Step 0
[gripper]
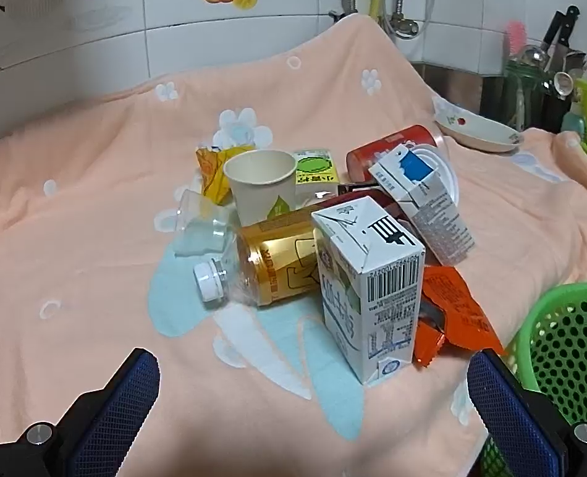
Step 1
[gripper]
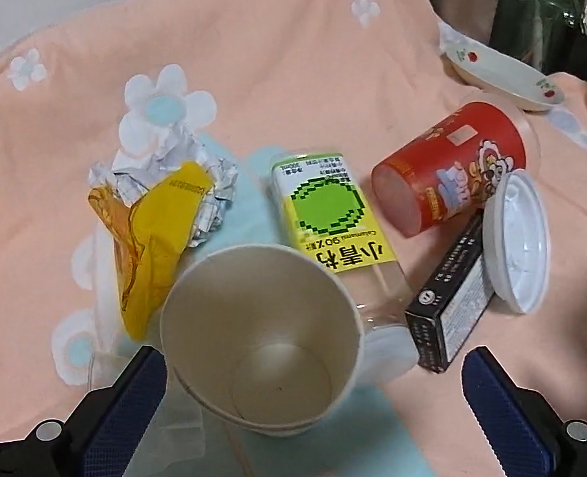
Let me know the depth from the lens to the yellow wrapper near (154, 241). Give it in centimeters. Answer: 18.4
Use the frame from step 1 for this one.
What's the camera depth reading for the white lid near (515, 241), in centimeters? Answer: 22.1
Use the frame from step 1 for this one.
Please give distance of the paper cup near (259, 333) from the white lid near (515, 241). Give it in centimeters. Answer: 17.3
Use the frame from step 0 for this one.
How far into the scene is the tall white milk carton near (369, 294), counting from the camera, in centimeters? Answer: 19.5
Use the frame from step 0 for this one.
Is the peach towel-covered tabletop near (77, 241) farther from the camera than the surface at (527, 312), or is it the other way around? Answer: peach towel-covered tabletop near (77, 241)
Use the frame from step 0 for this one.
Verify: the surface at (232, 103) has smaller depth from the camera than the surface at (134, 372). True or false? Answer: false
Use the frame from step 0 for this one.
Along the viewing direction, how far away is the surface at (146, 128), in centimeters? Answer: 52.3
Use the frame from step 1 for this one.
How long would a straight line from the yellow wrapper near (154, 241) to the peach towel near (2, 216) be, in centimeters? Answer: 19.0
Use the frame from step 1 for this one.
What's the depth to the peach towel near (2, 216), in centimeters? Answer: 25.2
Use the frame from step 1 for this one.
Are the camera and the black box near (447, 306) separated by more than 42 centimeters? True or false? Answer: false
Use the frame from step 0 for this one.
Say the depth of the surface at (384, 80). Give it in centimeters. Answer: 63.5
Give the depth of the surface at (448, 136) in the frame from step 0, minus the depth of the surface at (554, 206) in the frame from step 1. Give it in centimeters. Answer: 35.1
